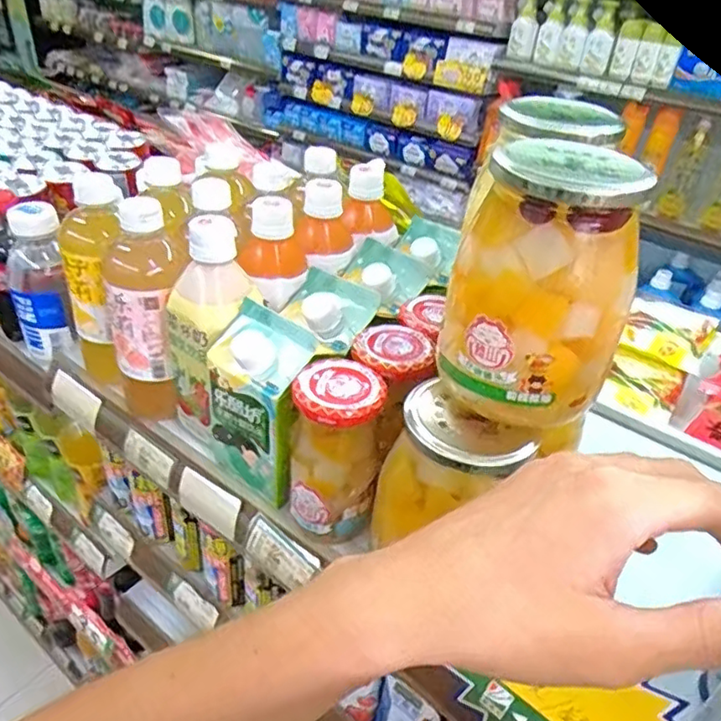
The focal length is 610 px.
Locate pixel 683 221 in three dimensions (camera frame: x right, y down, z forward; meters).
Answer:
(0.958, -0.411, 1.804)

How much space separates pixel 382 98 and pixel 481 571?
2.229 metres

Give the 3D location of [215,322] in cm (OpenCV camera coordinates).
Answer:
(-10.3, -2.7, 43.2)

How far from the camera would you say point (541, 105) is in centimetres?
39.4

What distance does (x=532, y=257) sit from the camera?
296 mm

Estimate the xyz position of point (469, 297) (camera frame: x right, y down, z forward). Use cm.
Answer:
(5.8, -3.4, 32.5)

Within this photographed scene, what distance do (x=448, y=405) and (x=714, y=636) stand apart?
0.181m

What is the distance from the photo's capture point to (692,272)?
2.000m

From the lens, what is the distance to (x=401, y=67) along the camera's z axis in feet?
6.866

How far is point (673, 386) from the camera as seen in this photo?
657 millimetres

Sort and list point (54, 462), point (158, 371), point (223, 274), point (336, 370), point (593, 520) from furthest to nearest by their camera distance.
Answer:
point (54, 462) → point (158, 371) → point (223, 274) → point (336, 370) → point (593, 520)

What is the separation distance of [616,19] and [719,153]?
0.463 m

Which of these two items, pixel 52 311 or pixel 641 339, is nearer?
pixel 52 311

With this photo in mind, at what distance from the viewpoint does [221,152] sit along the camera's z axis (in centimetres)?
58.1

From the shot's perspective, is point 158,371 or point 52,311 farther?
point 52,311

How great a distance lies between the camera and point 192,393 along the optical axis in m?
0.479

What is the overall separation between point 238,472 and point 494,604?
29.3 cm

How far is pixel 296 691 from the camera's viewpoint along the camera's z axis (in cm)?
21.8

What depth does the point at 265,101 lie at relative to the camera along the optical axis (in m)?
2.541

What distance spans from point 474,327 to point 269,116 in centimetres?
255.4

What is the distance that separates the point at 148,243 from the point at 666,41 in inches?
66.54

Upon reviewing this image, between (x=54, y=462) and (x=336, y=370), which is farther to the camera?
(x=54, y=462)

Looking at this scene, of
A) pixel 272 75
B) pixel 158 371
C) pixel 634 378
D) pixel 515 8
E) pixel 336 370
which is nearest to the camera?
pixel 336 370
